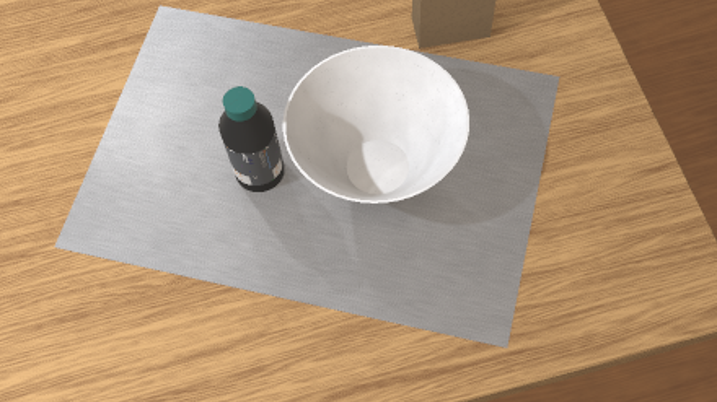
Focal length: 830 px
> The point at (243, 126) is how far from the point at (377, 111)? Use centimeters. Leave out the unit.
16.1
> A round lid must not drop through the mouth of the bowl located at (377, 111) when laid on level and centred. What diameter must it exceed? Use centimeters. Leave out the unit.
17.5
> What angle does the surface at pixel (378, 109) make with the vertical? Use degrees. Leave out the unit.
34
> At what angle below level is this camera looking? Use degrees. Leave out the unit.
61
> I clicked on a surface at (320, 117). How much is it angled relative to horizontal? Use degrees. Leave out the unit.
58
